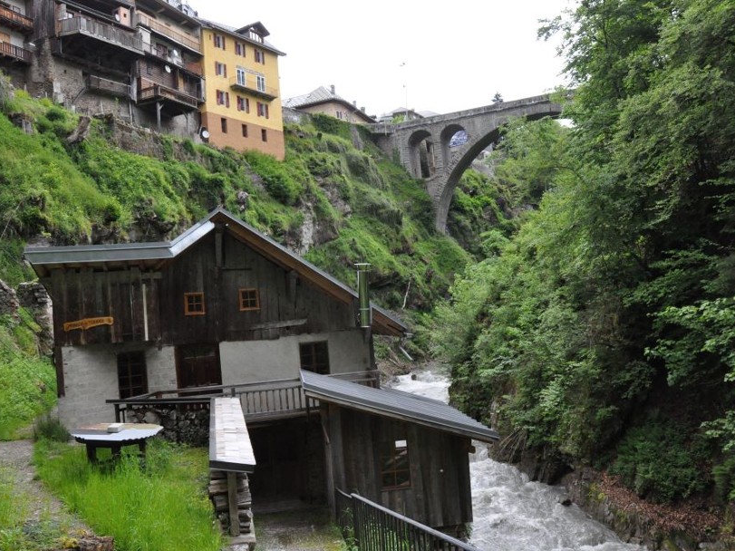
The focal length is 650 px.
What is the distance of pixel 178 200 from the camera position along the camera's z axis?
34.6m

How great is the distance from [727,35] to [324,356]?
36.7 ft

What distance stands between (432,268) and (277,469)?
39.7 m

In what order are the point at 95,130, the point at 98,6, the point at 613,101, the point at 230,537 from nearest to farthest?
1. the point at 230,537
2. the point at 613,101
3. the point at 95,130
4. the point at 98,6

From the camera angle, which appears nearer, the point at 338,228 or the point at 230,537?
the point at 230,537

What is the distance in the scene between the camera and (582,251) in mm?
14706

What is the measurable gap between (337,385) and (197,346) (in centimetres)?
492

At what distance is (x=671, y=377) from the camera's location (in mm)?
12409

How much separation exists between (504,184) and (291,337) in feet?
206

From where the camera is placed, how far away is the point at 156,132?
39524 millimetres

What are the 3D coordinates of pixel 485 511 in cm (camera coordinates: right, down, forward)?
(290, 582, 1599)

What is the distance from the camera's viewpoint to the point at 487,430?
487 inches

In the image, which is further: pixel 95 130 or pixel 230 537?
pixel 95 130

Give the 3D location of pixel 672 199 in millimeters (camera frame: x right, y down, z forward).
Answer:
(6168, -1534, 13247)

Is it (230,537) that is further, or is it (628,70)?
(628,70)

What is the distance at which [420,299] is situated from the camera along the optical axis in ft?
161

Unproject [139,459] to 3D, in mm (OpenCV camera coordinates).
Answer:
(-3135, 2531, 8782)

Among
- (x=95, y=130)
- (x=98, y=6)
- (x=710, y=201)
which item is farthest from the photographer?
(x=98, y=6)

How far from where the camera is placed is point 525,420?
18.2 m

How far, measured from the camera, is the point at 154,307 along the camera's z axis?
15630mm

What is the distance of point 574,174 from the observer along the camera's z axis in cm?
1564

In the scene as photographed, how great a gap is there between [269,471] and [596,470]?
7788 millimetres

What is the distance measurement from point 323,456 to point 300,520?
215 centimetres
